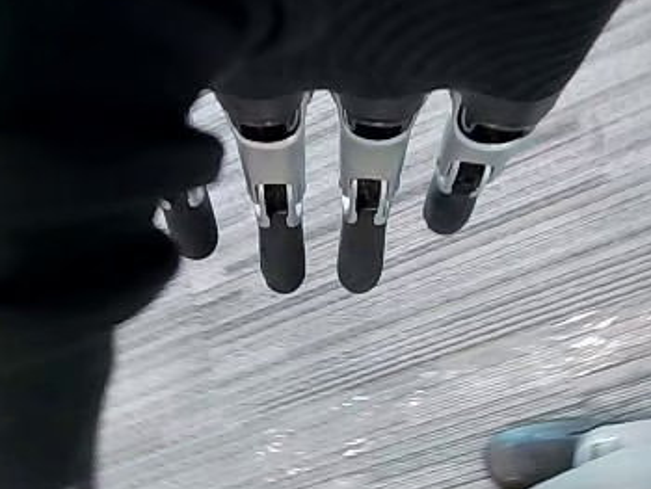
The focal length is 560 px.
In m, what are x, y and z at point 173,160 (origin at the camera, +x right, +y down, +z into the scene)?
(-0.013, -0.007, 0.048)

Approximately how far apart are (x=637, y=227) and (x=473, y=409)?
22.3cm

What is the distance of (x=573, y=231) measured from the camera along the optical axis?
1.725 feet

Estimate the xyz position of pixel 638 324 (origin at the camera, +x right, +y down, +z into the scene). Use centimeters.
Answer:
(27.8, 7.1, 49.3)

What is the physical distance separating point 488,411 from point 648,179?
0.257 metres

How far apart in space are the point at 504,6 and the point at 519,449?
0.498m

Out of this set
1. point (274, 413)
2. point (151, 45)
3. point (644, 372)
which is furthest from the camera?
point (274, 413)

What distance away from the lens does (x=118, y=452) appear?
649mm

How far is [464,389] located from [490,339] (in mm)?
54

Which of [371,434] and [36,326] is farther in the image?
[371,434]

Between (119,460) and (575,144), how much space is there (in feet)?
1.981

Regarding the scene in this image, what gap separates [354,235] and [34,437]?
0.128 m

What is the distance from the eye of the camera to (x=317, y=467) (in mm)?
563

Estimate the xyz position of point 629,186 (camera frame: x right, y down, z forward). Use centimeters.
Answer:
(27.8, -5.2, 51.9)

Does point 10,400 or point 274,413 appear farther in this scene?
point 274,413

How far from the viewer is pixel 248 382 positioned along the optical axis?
607mm

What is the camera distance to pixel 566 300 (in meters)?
0.515

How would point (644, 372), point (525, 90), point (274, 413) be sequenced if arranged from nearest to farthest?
point (525, 90) → point (644, 372) → point (274, 413)

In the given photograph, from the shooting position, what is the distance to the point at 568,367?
50.3 centimetres

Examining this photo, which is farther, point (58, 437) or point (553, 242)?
point (553, 242)

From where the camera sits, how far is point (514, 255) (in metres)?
0.538

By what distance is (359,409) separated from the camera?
1.833 ft

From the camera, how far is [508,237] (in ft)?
1.782
